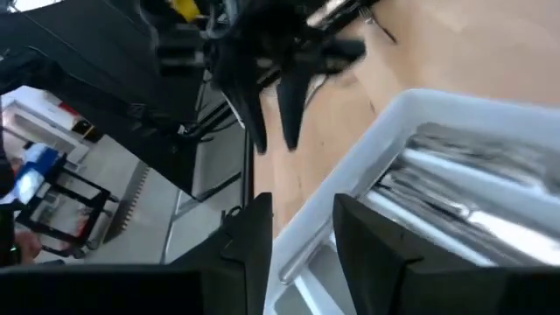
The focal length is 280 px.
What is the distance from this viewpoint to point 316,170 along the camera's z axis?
16.18 inches

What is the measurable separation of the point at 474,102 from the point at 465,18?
0.211m

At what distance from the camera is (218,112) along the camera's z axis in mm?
751

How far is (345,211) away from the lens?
0.305 feet

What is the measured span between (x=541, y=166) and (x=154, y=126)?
2.400 feet

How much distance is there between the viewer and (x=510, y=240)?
20.8 centimetres

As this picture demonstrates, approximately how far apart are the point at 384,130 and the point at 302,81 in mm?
132

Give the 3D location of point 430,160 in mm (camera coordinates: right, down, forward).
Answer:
(150, 4, 280)

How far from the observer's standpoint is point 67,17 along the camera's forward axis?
2.161 metres

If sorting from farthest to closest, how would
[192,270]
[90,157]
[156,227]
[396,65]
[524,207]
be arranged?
[90,157]
[156,227]
[396,65]
[524,207]
[192,270]

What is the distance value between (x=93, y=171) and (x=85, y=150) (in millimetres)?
692

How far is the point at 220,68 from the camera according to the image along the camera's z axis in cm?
21.9

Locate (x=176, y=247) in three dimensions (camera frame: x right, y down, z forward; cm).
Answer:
(-80.7, 71.2, 222.9)

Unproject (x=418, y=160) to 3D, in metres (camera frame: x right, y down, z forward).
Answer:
(0.143, 0.004, 0.291)

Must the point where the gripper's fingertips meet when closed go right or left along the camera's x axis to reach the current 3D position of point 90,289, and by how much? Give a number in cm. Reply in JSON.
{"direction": "left", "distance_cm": 3.3}

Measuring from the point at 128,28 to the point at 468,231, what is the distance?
2.967 m

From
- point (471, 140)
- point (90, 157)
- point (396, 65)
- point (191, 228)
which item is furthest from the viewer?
point (90, 157)

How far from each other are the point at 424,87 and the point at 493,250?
0.741ft

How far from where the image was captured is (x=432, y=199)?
26.0cm

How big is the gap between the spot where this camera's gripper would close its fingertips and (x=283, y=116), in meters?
0.159

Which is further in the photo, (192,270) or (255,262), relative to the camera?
(255,262)

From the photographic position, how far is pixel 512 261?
0.656 ft

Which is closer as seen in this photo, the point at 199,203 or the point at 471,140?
the point at 471,140

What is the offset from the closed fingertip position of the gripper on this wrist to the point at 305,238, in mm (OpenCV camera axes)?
(20, 74, 212)

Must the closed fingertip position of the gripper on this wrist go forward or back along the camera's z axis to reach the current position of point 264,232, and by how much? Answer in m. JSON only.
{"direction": "back", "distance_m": 0.031}

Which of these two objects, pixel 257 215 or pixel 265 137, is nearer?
pixel 257 215

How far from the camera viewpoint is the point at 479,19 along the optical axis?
0.369m
